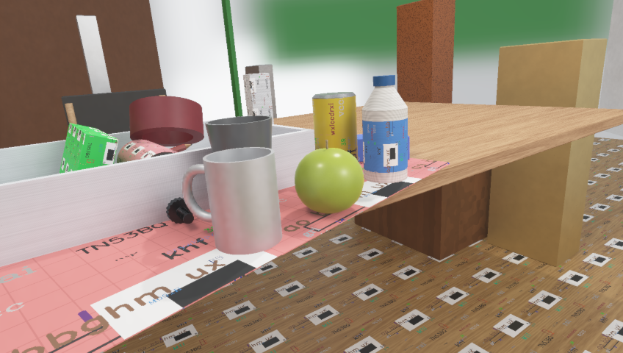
distance the mug seen at [239, 198] and the bottle seen at [385, 133]
Answer: 9.9 inches.
How far away does the can seen at [336, 121] sit from the point where this was shot?
Answer: 21.4 inches.
Which is at a greater distance from the camera, the bottle seen at [385, 133] or the mug seen at [239, 198]?
Answer: The bottle.
More than 70 inches between the camera and the point at [601, 319]? True or false?
Answer: False.
